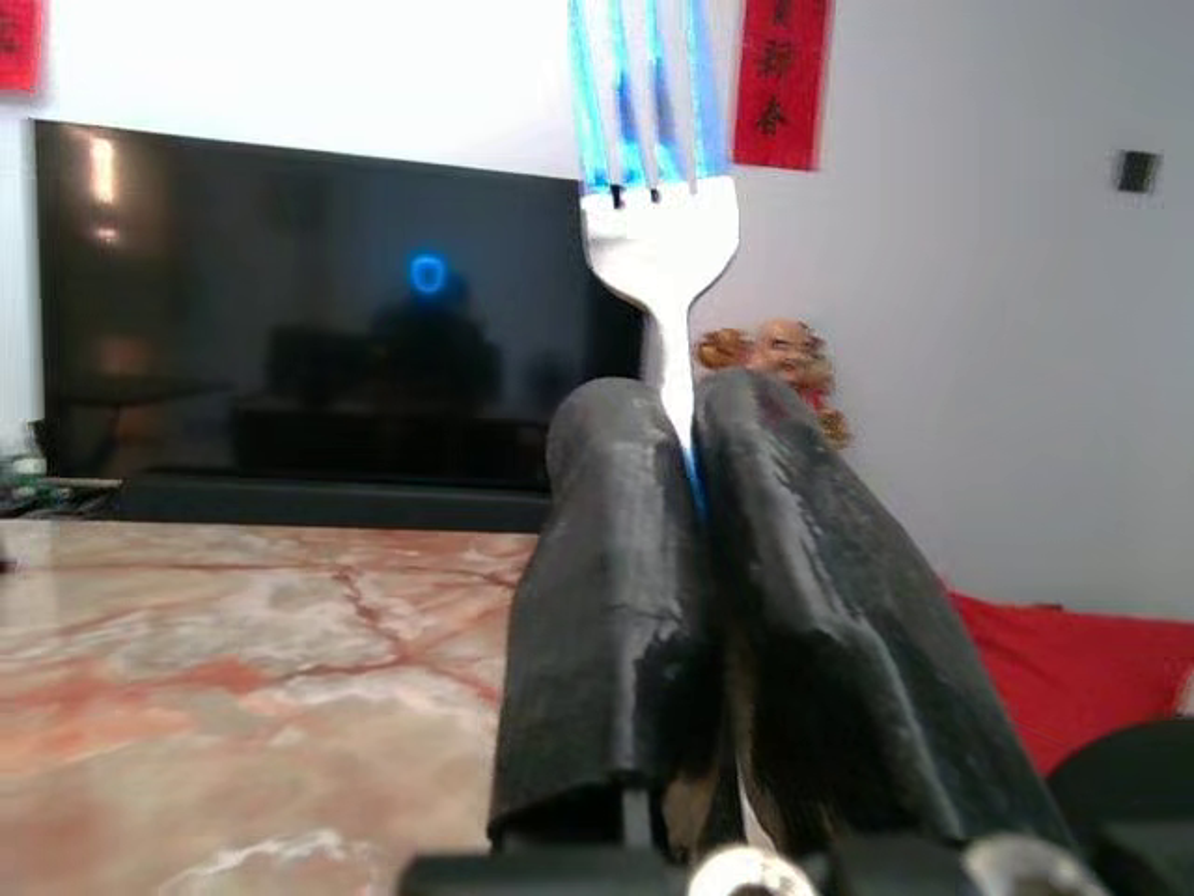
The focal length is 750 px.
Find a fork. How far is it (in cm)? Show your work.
Pixel: (657, 200)
Endpoints: (587, 252), (738, 242)
Apparent size = √((738 − 587)² + (252 − 242)²) = 151 px
Physical size ≈ 2.2 cm
Depth = focal length × physical size ÷ apparent size = 750 × 2.2 ÷ 151 = 10.9 cm
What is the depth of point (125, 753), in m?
0.41
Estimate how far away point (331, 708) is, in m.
0.47
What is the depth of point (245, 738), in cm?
43.2
